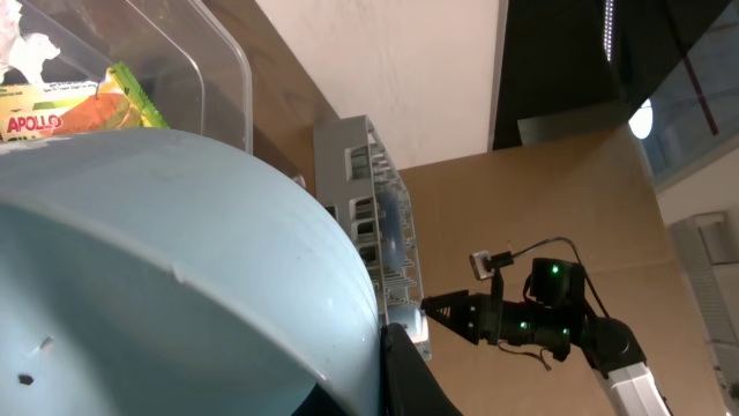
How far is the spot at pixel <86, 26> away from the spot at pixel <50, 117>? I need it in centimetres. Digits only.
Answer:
6.0
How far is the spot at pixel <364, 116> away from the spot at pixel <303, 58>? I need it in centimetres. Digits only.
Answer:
14.9
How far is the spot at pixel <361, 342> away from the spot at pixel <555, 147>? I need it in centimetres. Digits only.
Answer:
118.2
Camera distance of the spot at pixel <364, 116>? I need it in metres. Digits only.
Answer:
0.668
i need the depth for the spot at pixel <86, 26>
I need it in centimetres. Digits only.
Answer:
22.4
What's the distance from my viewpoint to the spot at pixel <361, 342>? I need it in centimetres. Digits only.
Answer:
7.6
